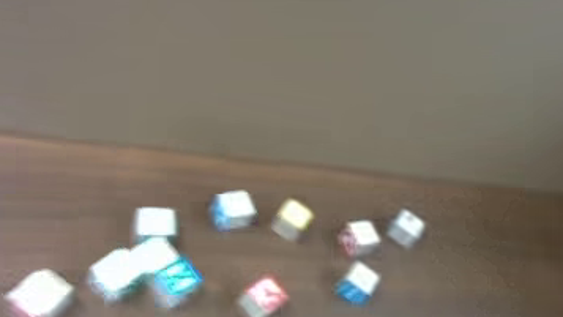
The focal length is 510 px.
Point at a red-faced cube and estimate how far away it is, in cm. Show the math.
Pixel: (262, 298)
Edge pixels: (245, 311), (280, 286)
Size in pixels = √((280 − 245)² + (311 − 286)²) = 43 px
Actual size ≈ 4.2 cm
Depth = focal length × actual size ÷ size in pixels = 510 × 4.2 ÷ 43 = 49.8 cm
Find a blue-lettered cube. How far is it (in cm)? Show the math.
Pixel: (357, 286)
Edge pixels: (346, 300), (370, 269)
Size in pixels = √((370 − 346)² + (300 − 269)²) = 39 px
Actual size ≈ 4.3 cm
Depth = focal length × actual size ÷ size in pixels = 510 × 4.3 ÷ 39 = 56.2 cm
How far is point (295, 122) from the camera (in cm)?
60.0
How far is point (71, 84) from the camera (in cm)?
48.6
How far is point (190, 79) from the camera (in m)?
0.512
